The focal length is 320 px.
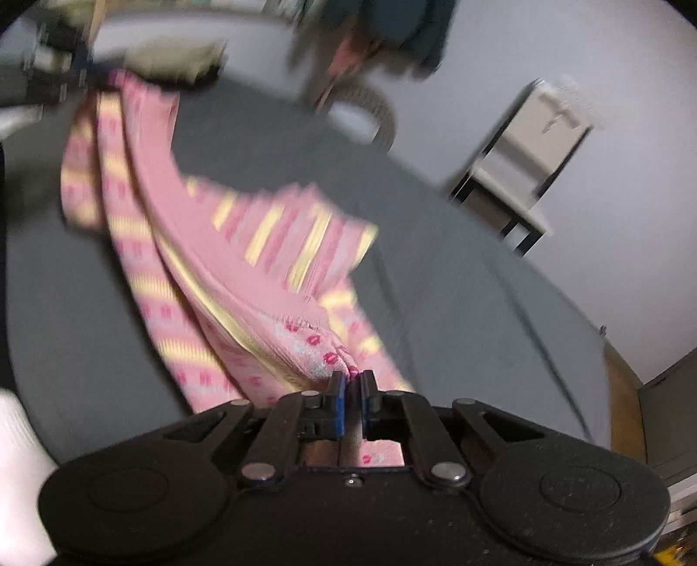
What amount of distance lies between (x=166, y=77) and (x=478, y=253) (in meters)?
0.68

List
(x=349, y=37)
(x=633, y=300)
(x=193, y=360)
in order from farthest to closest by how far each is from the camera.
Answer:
(x=633, y=300)
(x=349, y=37)
(x=193, y=360)

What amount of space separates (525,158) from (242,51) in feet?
4.41

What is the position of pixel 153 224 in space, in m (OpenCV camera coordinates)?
(-0.139, -0.058, 0.192)

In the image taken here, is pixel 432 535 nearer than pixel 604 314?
Yes

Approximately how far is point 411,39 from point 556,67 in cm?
68.8

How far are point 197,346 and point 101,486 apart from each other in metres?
0.16

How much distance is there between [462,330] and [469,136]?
139.2 centimetres

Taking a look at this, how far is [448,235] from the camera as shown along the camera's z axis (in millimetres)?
516

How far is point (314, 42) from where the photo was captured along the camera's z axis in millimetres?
1178

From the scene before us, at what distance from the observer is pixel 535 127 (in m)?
1.15

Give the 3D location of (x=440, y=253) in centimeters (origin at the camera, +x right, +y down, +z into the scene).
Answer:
(13.2, -8.1, 47.5)

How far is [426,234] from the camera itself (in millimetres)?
488

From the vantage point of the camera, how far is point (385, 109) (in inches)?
57.79

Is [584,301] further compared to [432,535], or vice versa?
[584,301]

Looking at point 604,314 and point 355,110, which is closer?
point 355,110

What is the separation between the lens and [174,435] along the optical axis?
0.232 ft

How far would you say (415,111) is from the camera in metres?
1.42

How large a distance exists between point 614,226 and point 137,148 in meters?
2.00

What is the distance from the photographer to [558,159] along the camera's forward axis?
1.18 metres

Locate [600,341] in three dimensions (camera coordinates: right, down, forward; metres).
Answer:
(0.582, 0.082, 0.603)

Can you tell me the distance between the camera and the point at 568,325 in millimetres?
555

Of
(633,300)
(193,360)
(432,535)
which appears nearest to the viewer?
(432,535)
